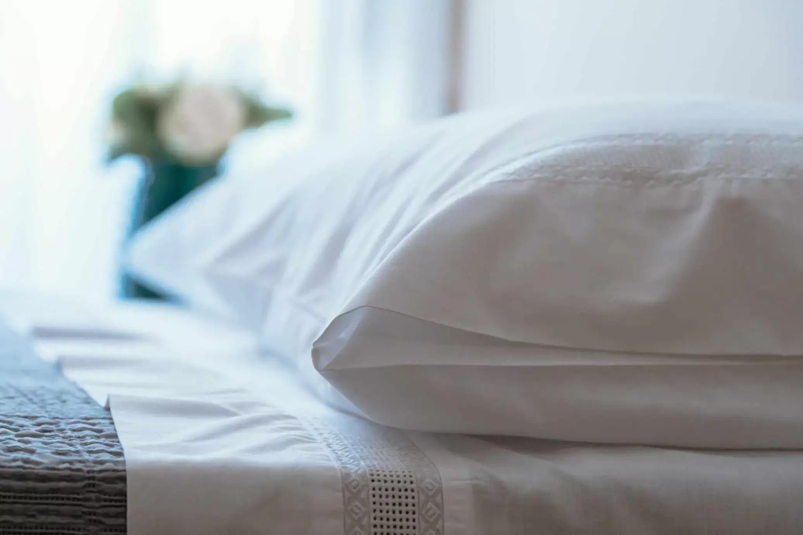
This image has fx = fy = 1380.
Q: Does the white rose surpass 0.1 ft in width?
A) Yes
B) No
A: A
Q: Please give distance of the teal vase at column 157, row 201 from the white rose at column 201, row 122.
A) 0.4 ft
B) 0.8 ft
C) 1.7 ft
A: A
Q: Compute the depth of the teal vase in camera coordinates.
A) 3.7 ft
B) 8.1 ft
C) 5.5 ft
A: C
